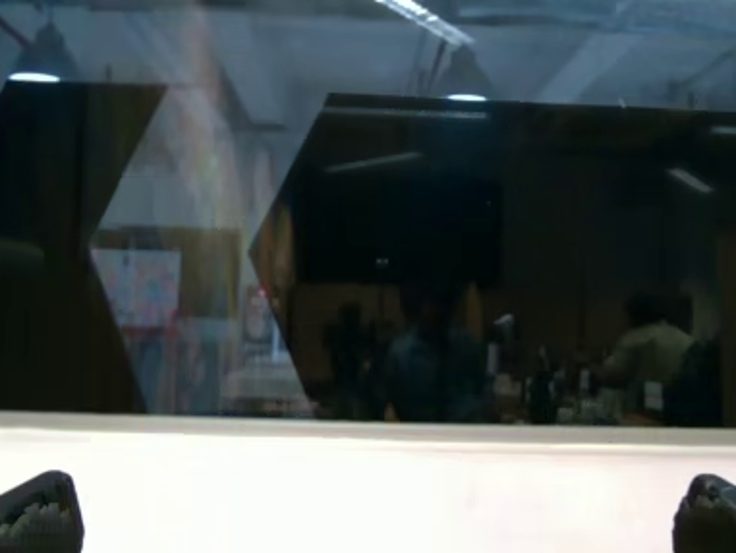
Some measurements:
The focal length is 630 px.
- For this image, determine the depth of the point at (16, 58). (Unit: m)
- It's roughly 0.819 m from the lens.
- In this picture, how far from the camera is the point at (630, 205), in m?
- It's about 0.826 m away.
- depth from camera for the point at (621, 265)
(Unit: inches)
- Roughly 32.3 in.
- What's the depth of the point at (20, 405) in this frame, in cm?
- It's about 79.5 cm away.
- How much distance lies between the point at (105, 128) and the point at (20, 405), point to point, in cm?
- My estimate is 37.0 cm.
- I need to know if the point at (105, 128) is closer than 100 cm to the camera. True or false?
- true
